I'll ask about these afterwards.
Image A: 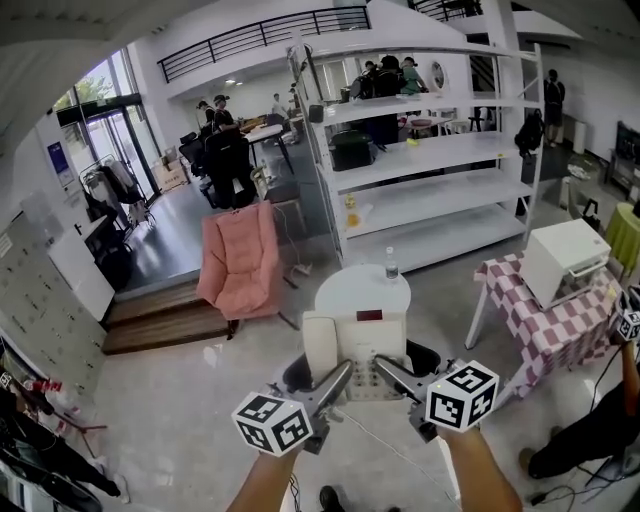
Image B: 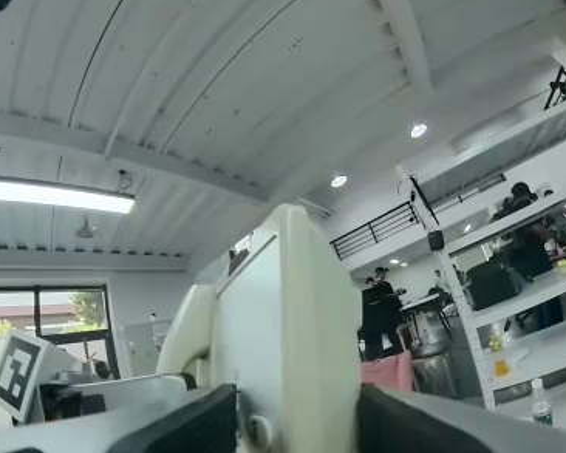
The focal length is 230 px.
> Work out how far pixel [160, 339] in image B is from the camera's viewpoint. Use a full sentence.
The distance from the camera to pixel [160, 339] in image B is 7.8 feet.
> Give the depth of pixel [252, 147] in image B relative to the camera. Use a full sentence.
The range from the camera to pixel [252, 147] in image B is 7.0 feet.
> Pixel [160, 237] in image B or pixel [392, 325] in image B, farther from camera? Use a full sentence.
Out of pixel [160, 237] in image B and pixel [392, 325] in image B, the one further from the camera is pixel [160, 237] in image B.
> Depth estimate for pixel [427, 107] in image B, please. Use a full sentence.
Pixel [427, 107] in image B lies at roughly 5.9 feet from the camera.
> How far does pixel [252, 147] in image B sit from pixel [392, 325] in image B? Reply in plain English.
Straight-line distance, pixel [392, 325] in image B to pixel [252, 147] in image B: 7.3 feet.
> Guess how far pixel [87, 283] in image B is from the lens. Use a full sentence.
Pixel [87, 283] in image B lies at roughly 8.4 feet from the camera.
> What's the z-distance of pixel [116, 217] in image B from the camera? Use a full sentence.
Seen from the camera, pixel [116, 217] in image B lies at a depth of 7.4 feet.
